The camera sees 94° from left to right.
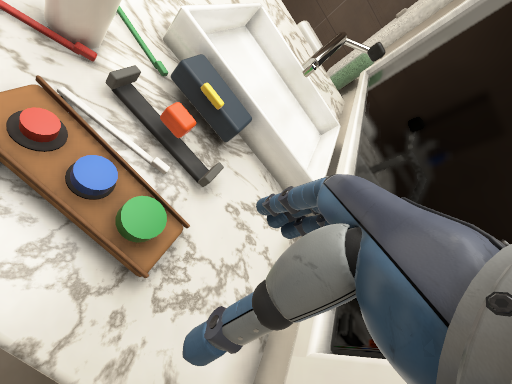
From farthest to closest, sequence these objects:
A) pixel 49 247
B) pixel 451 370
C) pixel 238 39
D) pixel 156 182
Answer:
pixel 238 39 → pixel 156 182 → pixel 49 247 → pixel 451 370

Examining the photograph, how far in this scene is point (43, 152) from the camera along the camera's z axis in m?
0.290

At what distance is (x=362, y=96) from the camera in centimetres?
109.4

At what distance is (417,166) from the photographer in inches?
18.85

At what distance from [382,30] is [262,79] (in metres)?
1.188

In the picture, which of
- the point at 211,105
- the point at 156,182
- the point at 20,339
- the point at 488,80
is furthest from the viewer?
the point at 488,80

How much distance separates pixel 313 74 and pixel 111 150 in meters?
1.160

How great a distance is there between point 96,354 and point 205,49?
555 millimetres

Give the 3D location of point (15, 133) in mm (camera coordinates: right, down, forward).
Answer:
(-274, -67, 273)

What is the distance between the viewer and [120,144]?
15.17 inches

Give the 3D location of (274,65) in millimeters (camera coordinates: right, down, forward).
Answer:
(69, -473, 895)

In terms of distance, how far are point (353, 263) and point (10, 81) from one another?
0.455m

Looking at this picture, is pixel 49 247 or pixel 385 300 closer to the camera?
pixel 385 300

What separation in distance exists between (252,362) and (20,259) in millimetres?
366

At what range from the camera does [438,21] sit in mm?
1211

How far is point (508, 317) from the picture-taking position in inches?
1.44

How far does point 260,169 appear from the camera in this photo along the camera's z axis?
2.049ft

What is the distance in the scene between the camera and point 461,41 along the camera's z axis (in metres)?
0.848

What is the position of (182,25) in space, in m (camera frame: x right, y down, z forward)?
(-0.155, -0.351, 0.505)

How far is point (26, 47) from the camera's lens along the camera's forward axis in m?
0.340

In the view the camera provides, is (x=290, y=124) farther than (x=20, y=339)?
Yes

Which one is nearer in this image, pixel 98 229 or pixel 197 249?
pixel 98 229

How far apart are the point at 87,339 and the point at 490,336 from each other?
1.192 feet
